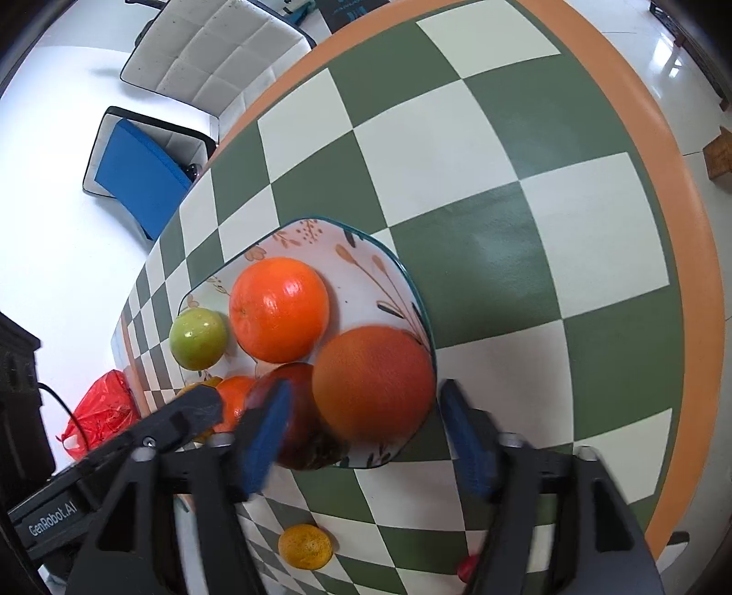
I'm wondering how far the red apple at [298, 421] is from the small orange fruit at [305, 547]. Tell me briefly.
Estimated: 180 millimeters.
I'm wondering how far the point at [505, 88] is from the point at [464, 273]. Tell me briefly.
Estimated: 116 millimeters.
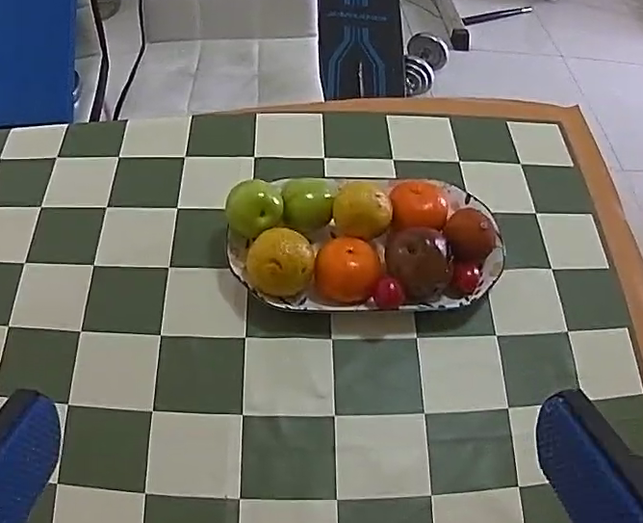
I'm wondering how far the point at [75, 509] is from the dark fruit at [419, 264]. Tell me briefly.
Estimated: 364 millimeters.
I'm wondering how far the point at [222, 287] is from the oval plate at [253, 286]. Tell me briefly.
Estimated: 48 millimeters.
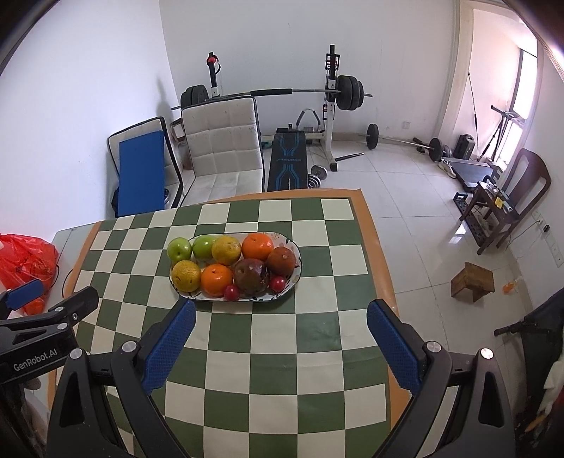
I'm wondering how far the point at [339, 186] is from the dark red apple at [251, 276]. Tell me briefly.
Estimated: 1499 millimeters.
I'm wondering how far the oval white plate at [298, 271] is from the brownish fruit at [280, 261]. Tell me briefly.
Estimated: 46 millimeters.
